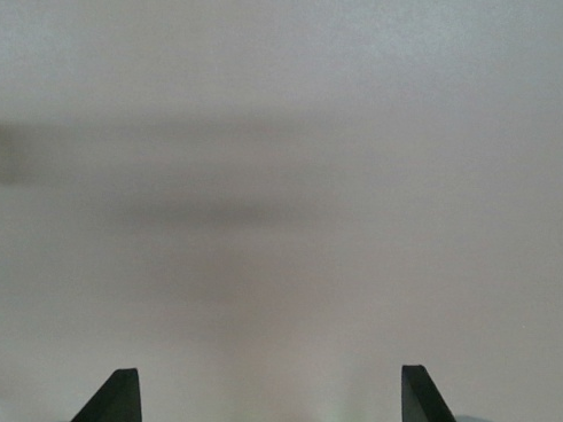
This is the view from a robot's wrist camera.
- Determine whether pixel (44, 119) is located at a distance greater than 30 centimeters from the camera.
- yes
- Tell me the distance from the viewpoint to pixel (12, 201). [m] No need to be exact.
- It's 0.61 meters away.
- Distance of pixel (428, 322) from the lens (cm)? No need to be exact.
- Somewhere near 61 centimeters.
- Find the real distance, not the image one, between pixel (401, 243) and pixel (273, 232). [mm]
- About 170 millimeters apart.
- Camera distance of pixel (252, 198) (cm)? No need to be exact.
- 58 centimeters or so.
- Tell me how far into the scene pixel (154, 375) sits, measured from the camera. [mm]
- I'd say 678 millimeters.
